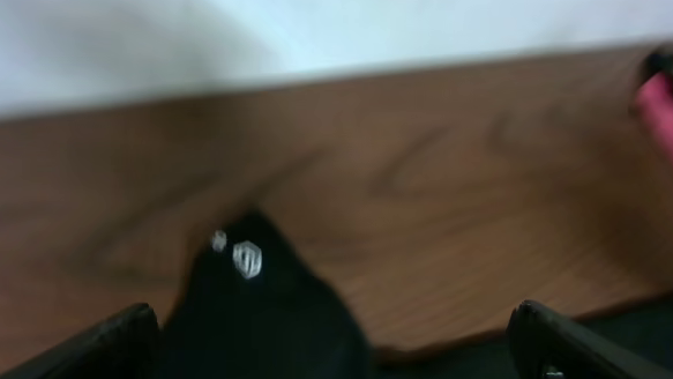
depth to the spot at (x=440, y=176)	312 millimetres
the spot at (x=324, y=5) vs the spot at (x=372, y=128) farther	the spot at (x=372, y=128)
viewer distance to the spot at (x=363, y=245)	267 millimetres
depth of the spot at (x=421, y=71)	352 millimetres
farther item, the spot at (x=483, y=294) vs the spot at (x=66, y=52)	the spot at (x=483, y=294)
